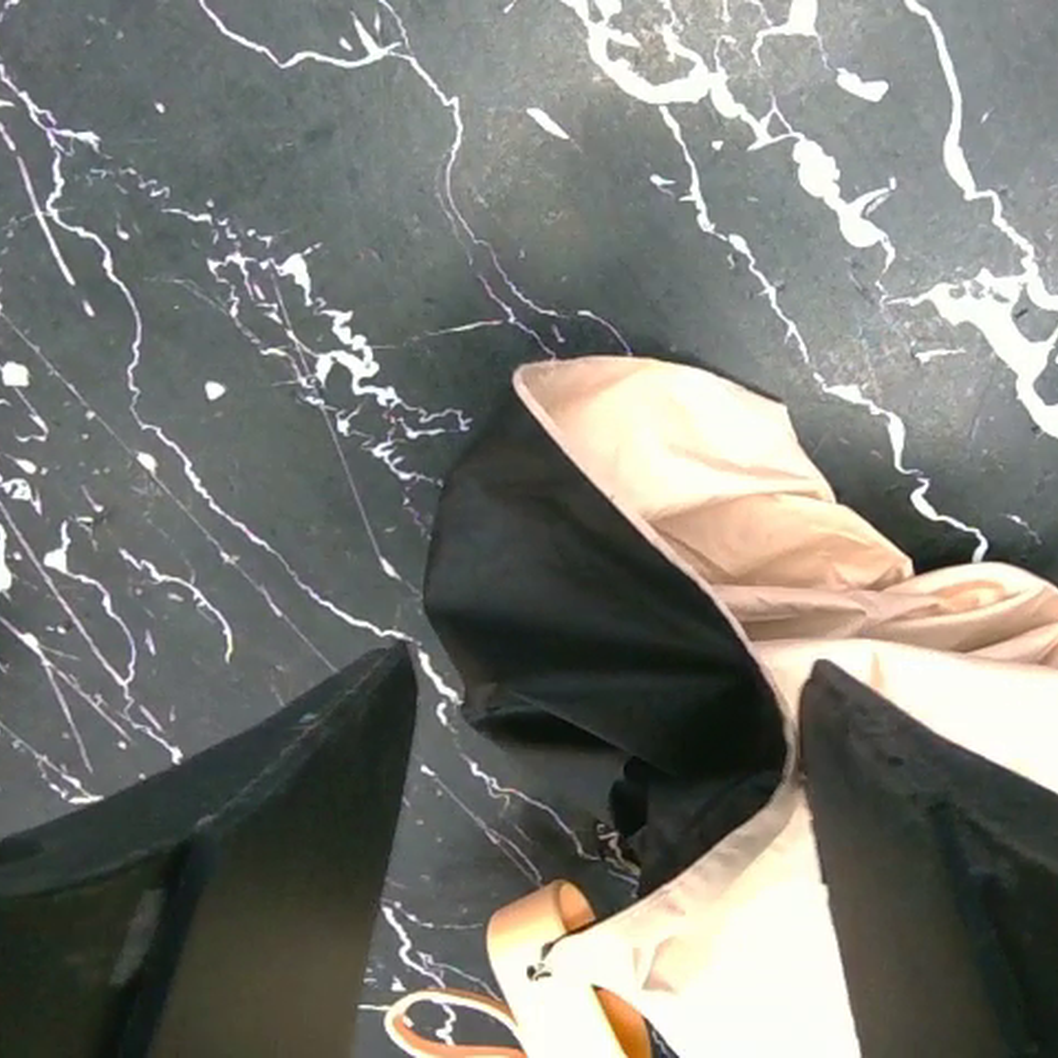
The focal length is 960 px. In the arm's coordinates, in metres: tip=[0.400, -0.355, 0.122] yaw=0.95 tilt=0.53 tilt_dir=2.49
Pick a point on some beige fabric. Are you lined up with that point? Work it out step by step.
Beige fabric: pixel (726, 920)
Going straight down, the gripper lands at: (598, 561)
Offset right in the picture ≈ 0.022 m
Offset up in the picture ≈ -0.053 m
Picture right, in the arm's axes = (cos(yaw), sin(yaw)) = (cos(0.95), sin(0.95)) = (0.582, 0.813)
Picture up, in the arm's axes = (-sin(yaw), cos(yaw)) = (-0.813, 0.582)
Move = offset right × picture right + offset up × picture up = 0.022 × (0.582, 0.813) + (-0.053) × (-0.813, 0.582) = (0.056, -0.013) m
Goal = tip + move = (0.400, -0.355) + (0.056, -0.013) = (0.456, -0.368) m
Length of the move = √(0.056² + (-0.013)²) = 0.057 m
Lined up (within 0.02 m)? 0.057 ≥ 0.02, so no
